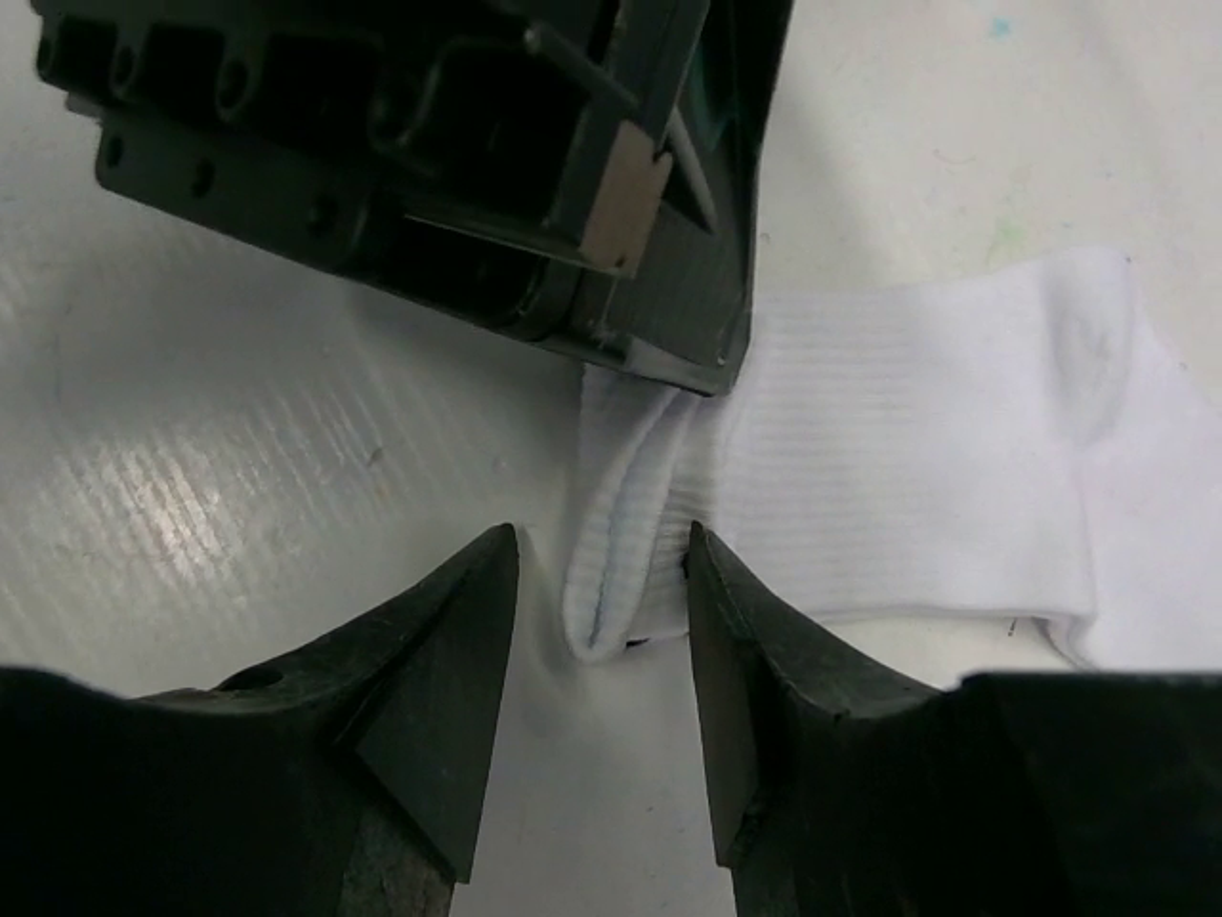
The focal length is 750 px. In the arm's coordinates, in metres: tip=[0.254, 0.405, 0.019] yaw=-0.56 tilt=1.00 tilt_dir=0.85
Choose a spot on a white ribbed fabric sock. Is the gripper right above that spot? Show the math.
White ribbed fabric sock: pixel (990, 444)
Spot straight below the gripper: (599, 547)
Offset right in the picture: about 0.093 m
Offset up in the picture: about 0.024 m
Picture right, in the arm's axes = (cos(yaw), sin(yaw)) = (cos(-0.56), sin(-0.56)) = (0.847, -0.531)
Picture up, in the arm's axes = (-sin(yaw), cos(yaw)) = (0.531, 0.847)
Move = offset right * picture right + offset up * picture up = 0.093 * (0.847, -0.531) + 0.024 * (0.531, 0.847) = (0.092, -0.029) m
Goal = tip + move = (0.254, 0.405) + (0.092, -0.029) = (0.346, 0.376) m
Length of the move = sqrt(0.092^2 + (-0.029)^2) = 0.096 m
Lined up (within 0.02 m)? 0.096 >= 0.02, so no
